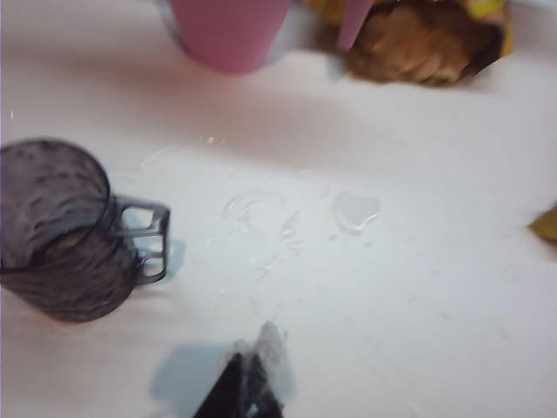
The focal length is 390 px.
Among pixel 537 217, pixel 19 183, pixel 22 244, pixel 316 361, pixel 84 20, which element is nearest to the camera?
pixel 19 183

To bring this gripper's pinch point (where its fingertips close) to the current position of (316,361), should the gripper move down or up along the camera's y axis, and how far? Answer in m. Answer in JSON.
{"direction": "down", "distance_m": 0.068}

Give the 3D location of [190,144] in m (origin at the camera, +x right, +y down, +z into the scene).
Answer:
(-0.082, -0.055, 0.349)

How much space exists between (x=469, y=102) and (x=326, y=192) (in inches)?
7.92

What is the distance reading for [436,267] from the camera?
0.318m

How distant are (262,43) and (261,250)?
0.196 metres

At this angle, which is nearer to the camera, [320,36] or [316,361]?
[316,361]

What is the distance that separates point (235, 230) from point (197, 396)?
120mm

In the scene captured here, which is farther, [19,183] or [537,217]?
[537,217]

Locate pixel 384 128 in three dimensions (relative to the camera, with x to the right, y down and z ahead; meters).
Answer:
(0.098, -0.077, 0.386)

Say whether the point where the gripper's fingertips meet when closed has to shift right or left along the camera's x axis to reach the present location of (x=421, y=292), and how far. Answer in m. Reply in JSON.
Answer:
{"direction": "right", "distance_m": 0.116}

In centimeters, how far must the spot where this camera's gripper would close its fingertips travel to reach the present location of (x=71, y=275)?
15.1

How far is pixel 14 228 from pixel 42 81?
0.192 meters

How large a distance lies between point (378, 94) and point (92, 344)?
337 millimetres

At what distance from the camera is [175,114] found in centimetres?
36.3

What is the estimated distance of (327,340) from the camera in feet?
0.919

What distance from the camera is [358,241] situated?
0.322 metres

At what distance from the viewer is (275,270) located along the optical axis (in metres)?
0.301

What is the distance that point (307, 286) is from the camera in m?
0.297

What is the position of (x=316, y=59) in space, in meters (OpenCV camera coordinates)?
(0.035, -0.158, 0.423)

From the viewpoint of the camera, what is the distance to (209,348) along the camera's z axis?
0.879ft

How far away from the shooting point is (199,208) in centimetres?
31.9

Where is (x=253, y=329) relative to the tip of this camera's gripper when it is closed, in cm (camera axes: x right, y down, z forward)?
(-1.2, 4.8, 18.2)

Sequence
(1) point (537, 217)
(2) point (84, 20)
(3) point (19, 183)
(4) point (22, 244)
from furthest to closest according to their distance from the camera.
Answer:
(2) point (84, 20), (1) point (537, 217), (4) point (22, 244), (3) point (19, 183)

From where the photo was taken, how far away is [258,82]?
39.6cm

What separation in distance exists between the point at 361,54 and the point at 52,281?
37.2 centimetres

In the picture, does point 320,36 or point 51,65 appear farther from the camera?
point 320,36
